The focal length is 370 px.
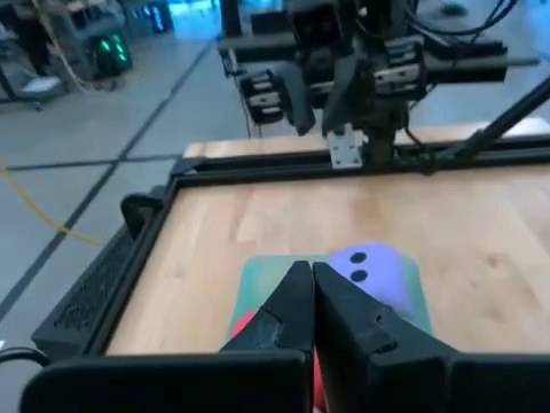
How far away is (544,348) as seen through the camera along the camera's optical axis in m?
0.36

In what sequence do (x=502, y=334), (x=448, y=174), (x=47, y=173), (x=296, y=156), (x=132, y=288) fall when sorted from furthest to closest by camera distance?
(x=47, y=173) → (x=296, y=156) → (x=448, y=174) → (x=132, y=288) → (x=502, y=334)

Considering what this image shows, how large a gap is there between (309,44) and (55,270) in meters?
1.82

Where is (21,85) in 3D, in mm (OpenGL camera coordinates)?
(-2626, 1251, -3827)

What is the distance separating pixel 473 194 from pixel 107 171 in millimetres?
2404

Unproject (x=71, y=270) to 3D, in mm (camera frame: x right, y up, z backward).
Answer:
(-958, -300, -1739)

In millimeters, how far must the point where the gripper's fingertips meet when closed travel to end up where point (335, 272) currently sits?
12

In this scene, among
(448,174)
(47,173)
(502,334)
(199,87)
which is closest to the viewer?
(502,334)

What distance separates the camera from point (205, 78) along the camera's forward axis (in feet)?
12.54

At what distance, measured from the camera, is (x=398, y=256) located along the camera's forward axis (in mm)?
349

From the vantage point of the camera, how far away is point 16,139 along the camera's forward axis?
3.08m

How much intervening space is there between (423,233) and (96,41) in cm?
427.3

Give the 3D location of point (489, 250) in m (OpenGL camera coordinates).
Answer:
(0.276, -0.057, -0.471)

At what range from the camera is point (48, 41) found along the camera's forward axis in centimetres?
371.9

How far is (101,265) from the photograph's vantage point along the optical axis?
0.91 m

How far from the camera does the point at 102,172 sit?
2.48 meters

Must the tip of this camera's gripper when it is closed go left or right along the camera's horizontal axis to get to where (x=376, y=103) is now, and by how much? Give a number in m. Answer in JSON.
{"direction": "right", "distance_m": 0.091}

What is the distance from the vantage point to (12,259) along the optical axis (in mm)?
1852

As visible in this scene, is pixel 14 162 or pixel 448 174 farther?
pixel 14 162

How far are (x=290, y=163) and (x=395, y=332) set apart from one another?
617mm

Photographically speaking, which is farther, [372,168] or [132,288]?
[372,168]

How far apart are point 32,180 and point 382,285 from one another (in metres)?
2.78

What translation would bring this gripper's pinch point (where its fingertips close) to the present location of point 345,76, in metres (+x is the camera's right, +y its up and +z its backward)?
(0.052, 0.136, -0.222)

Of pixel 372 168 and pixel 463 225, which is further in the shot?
pixel 372 168

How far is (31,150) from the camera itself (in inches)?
113.43

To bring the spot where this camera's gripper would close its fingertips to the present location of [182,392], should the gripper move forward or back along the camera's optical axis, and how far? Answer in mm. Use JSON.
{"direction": "back", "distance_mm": 74}

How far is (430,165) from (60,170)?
263.5 centimetres
